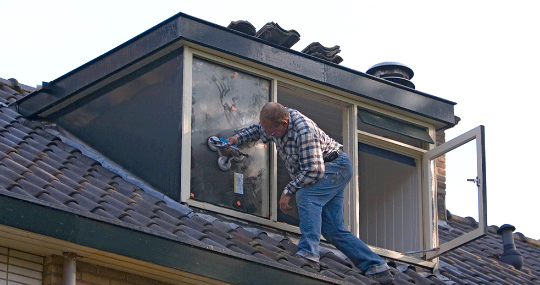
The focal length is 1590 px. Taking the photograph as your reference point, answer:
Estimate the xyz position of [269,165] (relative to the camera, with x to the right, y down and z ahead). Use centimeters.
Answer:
(-1, 22, 1521)

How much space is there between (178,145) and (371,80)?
11.1 feet

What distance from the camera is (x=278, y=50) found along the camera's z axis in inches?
609

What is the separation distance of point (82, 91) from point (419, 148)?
422 cm

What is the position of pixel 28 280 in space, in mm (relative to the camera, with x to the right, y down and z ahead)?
(-1577, 898, 10375)

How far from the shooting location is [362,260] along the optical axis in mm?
14013

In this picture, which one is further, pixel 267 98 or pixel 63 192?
pixel 267 98

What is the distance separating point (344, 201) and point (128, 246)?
6046 mm

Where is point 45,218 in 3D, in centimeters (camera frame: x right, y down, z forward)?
(-140, 47, 993)

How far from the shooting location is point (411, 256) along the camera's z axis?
1669 cm

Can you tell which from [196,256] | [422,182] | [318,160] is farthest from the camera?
[422,182]

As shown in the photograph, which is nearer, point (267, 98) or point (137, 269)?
point (137, 269)

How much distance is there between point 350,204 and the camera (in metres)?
16.2

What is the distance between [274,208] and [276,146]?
0.58 meters

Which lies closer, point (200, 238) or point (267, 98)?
point (200, 238)

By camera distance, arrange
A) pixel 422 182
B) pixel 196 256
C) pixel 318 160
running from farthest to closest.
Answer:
pixel 422 182 → pixel 318 160 → pixel 196 256

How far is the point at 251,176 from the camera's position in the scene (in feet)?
48.8

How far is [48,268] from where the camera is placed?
10534mm

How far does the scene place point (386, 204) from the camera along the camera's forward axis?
18.9m

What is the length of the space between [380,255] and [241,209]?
84.1 inches

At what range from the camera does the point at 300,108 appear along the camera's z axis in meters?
18.9

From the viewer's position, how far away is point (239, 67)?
15.2 m

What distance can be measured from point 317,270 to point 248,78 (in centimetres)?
309
